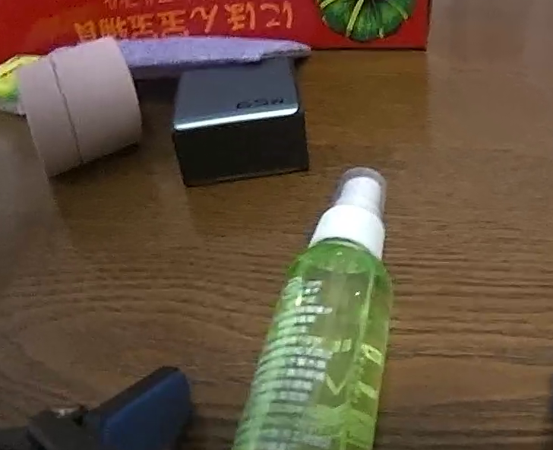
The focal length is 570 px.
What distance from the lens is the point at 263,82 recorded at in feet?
0.79

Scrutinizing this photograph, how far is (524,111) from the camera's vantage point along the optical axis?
0.26 meters

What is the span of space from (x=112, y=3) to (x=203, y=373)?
269 mm

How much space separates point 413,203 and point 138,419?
5.59 inches

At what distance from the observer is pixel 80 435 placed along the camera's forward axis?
0.267ft

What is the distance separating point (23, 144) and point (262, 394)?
23.7 centimetres

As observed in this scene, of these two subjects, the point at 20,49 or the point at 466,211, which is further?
the point at 20,49

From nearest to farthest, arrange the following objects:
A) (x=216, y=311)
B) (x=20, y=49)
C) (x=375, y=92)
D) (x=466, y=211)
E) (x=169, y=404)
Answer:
(x=169, y=404) → (x=216, y=311) → (x=466, y=211) → (x=375, y=92) → (x=20, y=49)

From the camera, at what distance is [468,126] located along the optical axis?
257mm

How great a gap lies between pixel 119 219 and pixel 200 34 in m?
0.17

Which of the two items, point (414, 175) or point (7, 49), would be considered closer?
point (414, 175)

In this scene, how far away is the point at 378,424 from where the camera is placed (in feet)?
0.47

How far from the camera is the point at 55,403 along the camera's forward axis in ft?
0.53

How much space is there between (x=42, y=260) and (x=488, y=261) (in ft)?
0.56

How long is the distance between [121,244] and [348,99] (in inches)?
5.53

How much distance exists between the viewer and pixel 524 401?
0.14 metres

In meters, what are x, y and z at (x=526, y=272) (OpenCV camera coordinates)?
(0.085, 0.016, 0.180)

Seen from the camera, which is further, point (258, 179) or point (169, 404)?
point (258, 179)

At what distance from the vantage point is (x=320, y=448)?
0.11 m

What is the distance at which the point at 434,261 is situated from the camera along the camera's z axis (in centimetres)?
18.9

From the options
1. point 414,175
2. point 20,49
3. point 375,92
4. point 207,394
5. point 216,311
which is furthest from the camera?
point 20,49

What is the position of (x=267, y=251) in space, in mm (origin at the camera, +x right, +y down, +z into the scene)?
(-3, 9, 203)

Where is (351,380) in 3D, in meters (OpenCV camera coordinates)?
(0.017, 0.036, 0.126)
